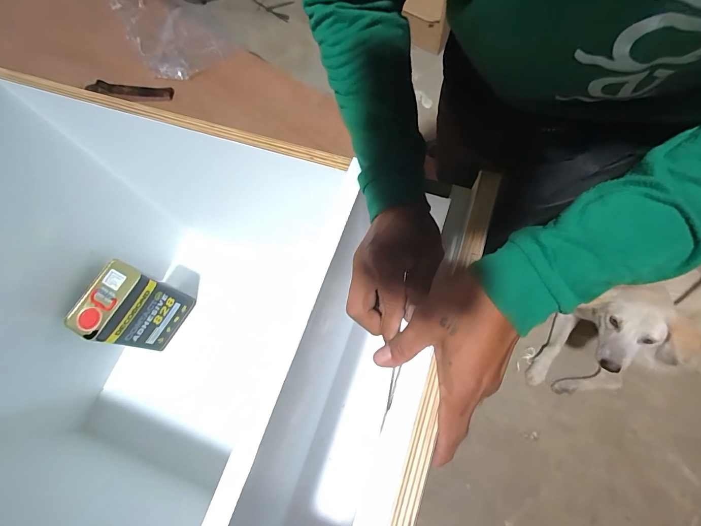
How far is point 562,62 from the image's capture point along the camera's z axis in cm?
23.2

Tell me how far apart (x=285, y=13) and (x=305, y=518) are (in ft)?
6.69

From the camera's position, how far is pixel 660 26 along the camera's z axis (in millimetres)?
173

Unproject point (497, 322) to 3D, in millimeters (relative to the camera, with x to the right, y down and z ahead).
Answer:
(107, 44, 243)

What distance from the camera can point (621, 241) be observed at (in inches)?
8.37

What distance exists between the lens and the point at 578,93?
0.862ft

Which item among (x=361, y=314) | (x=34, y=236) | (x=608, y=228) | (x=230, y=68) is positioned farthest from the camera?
(x=230, y=68)

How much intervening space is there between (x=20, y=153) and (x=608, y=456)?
154.0cm

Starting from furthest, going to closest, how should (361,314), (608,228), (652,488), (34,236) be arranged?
(652,488), (34,236), (361,314), (608,228)

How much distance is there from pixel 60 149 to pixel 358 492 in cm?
95.8

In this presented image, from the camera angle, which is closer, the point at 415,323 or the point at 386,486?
the point at 415,323

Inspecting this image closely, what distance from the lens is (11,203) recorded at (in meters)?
0.61

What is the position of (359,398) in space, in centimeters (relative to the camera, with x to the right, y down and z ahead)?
(2.1, 31.6, 78.0)

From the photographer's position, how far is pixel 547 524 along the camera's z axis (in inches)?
33.98

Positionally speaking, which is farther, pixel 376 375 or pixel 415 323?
pixel 376 375

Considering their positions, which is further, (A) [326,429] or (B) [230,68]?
(B) [230,68]

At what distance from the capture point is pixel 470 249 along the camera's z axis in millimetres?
325

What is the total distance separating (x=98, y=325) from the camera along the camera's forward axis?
0.70m

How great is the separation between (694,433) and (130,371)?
1.59m

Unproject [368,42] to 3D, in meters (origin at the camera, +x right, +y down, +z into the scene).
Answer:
(0.017, -0.211, 0.322)

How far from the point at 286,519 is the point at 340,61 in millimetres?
822

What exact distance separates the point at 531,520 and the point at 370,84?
1.10 metres

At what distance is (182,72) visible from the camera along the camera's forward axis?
4.395ft
